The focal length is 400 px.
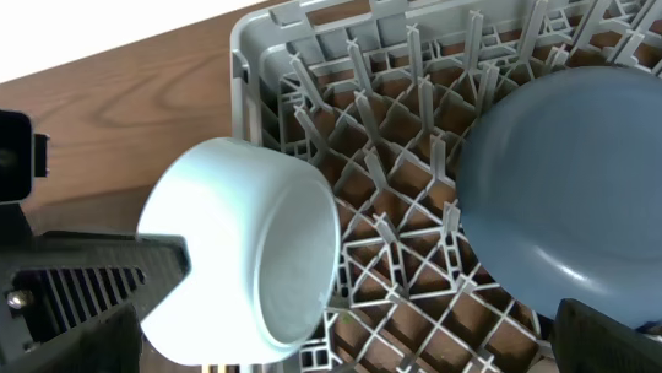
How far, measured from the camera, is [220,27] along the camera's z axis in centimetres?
51.7

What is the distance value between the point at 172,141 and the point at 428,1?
1.061 feet

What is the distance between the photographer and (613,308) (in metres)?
0.235

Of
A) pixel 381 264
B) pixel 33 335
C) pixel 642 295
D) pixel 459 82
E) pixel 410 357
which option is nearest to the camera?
pixel 33 335

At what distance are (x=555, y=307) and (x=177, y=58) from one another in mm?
499

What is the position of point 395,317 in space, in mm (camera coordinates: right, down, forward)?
(57, 116, 349)

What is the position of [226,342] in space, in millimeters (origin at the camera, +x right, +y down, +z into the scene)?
(-43, 64, 165)

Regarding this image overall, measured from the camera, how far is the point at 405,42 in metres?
0.419

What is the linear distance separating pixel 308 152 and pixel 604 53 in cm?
29.3

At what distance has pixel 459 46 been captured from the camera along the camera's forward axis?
0.412m

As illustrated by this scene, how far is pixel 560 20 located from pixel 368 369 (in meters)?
0.371

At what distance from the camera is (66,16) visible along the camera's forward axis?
0.496 meters

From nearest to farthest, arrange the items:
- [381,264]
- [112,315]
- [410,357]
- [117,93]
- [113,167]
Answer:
[112,315] < [410,357] < [381,264] < [113,167] < [117,93]

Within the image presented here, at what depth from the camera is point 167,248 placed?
155 mm

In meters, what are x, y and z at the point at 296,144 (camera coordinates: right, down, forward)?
(-0.036, -0.044, 0.418)

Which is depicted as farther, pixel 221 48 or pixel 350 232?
pixel 221 48

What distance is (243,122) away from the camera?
0.344 m

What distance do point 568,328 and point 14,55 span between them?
0.691 meters

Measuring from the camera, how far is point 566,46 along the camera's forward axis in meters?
0.368

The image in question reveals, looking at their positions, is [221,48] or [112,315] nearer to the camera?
[112,315]

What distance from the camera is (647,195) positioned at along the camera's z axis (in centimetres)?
23.9

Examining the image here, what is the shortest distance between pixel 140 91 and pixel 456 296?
1.476 feet

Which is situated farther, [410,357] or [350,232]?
[350,232]
